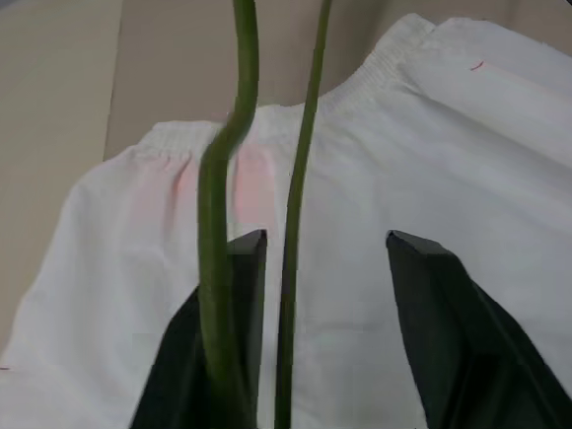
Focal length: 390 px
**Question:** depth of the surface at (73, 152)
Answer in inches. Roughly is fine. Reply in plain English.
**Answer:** The z-distance from the camera to the surface at (73, 152) is 15 inches.

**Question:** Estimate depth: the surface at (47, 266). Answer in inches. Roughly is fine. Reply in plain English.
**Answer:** From where the picture was taken, the surface at (47, 266) is about 11 inches away.

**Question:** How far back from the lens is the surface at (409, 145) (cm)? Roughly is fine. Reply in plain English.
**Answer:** The range from the camera to the surface at (409, 145) is 24 centimetres.

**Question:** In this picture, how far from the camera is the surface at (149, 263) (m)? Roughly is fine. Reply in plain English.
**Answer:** Along the camera's viewing axis, the surface at (149, 263) is 0.25 metres out.

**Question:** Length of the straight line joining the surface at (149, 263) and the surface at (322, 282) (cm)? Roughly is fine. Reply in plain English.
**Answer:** From the surface at (149, 263) to the surface at (322, 282) it is 12 centimetres.

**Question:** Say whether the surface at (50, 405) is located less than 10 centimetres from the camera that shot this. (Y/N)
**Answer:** N.

